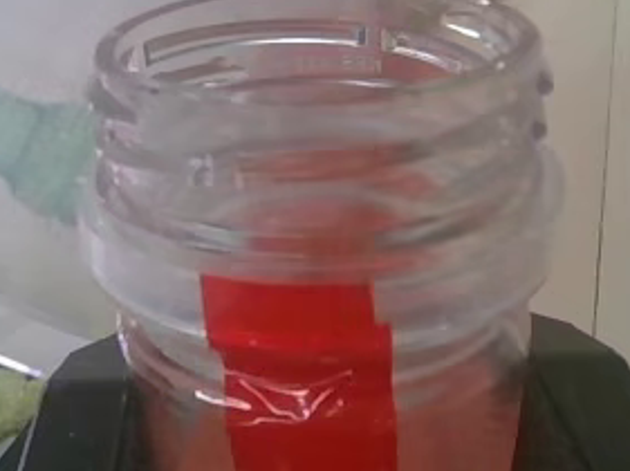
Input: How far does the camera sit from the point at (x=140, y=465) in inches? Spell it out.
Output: three inches
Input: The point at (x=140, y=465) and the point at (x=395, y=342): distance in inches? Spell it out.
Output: one inch
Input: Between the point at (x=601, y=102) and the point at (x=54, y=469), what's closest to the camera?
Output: the point at (x=54, y=469)
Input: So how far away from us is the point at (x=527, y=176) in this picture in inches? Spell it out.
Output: three inches
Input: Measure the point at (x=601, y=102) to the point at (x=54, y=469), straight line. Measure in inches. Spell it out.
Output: eleven inches
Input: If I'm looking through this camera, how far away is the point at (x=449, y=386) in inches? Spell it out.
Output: three inches
